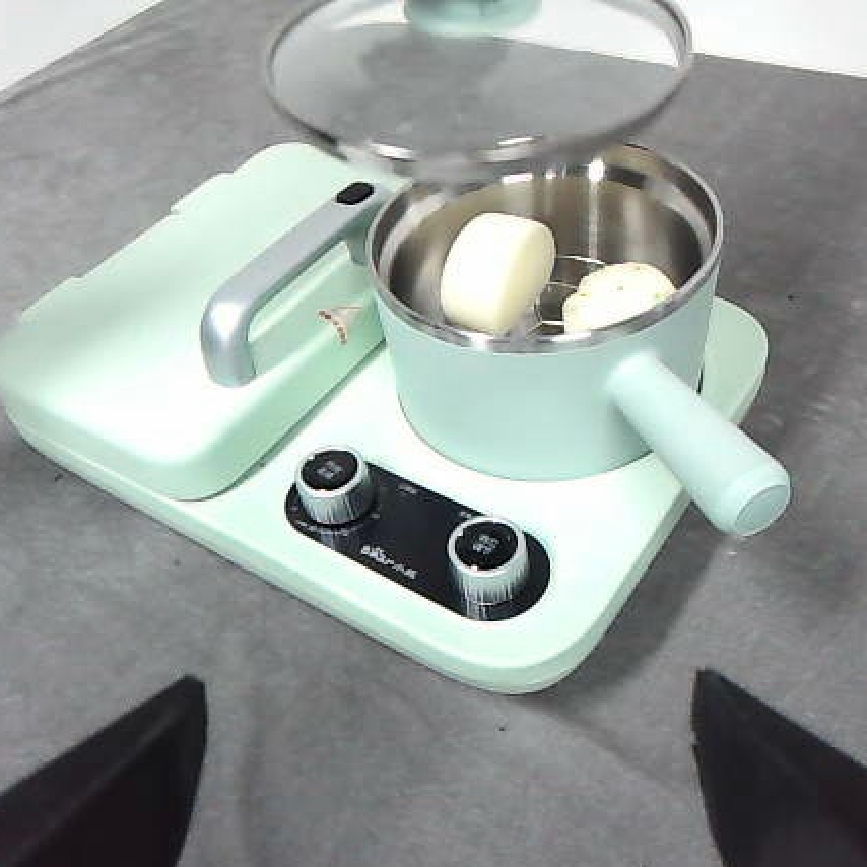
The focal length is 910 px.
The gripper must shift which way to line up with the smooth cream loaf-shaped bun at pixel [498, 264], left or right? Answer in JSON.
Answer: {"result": "right"}
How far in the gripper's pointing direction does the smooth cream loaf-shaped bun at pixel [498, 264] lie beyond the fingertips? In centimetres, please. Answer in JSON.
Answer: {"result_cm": 32.9}
